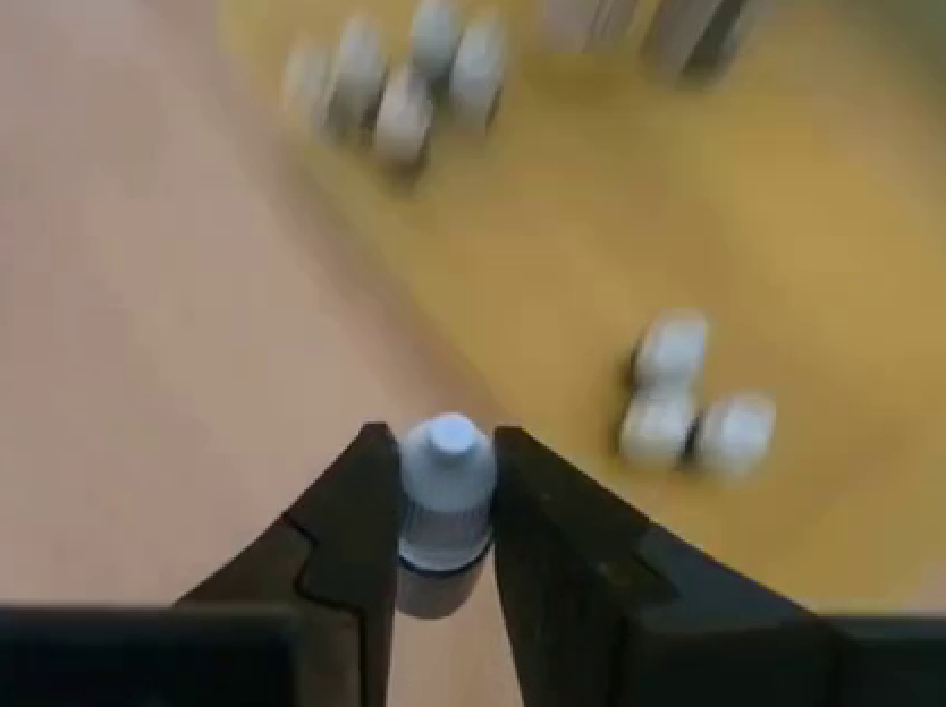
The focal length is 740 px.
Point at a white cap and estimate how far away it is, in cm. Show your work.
Position in the image: (450, 458)
Opposite edges: (448, 415), (448, 572)
Apparent size = 572 − 415 = 157 px
Real size ≈ 2.1 cm
Depth = focal length × real size ÷ apparent size = 740 × 2.1 ÷ 157 = 9.9 cm
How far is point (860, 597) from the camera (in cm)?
23.8
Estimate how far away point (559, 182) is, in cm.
28.1
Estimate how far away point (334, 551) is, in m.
0.068
